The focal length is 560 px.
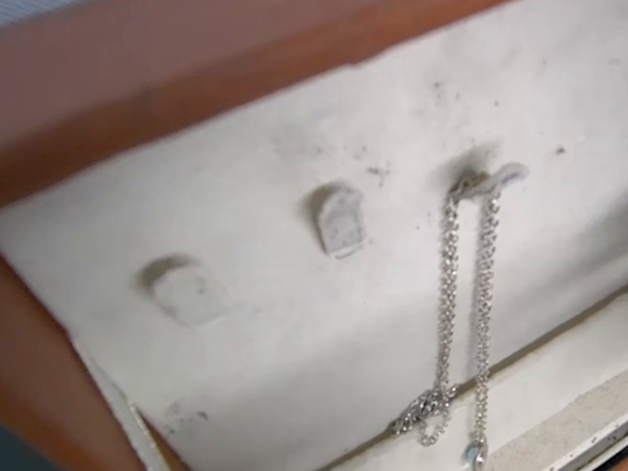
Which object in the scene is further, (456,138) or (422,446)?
(422,446)

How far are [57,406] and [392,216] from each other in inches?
2.24

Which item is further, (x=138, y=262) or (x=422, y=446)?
(x=422, y=446)

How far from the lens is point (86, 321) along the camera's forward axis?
0.087m

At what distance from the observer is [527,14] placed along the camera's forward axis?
0.088m

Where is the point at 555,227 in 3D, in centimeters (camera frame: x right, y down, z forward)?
(5.8, -0.2, 12.7)

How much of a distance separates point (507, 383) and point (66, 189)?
0.132 metres

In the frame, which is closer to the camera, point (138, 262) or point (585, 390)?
point (138, 262)

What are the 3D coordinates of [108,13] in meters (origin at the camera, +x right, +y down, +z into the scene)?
(-0.021, -0.022, 0.071)

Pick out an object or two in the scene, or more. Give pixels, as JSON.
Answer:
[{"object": "silver jewelry chain", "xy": [448, 300]}]

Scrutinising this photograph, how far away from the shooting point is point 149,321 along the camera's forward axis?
0.303 feet

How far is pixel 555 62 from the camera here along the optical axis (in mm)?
96

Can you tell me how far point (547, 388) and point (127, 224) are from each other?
0.484 feet

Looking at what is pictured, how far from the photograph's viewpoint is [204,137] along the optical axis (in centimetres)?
7.8

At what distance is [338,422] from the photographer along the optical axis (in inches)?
5.32

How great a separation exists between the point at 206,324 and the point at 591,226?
9.6 cm

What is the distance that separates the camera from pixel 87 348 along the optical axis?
9.0 centimetres

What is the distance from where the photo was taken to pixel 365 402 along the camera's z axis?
136 millimetres
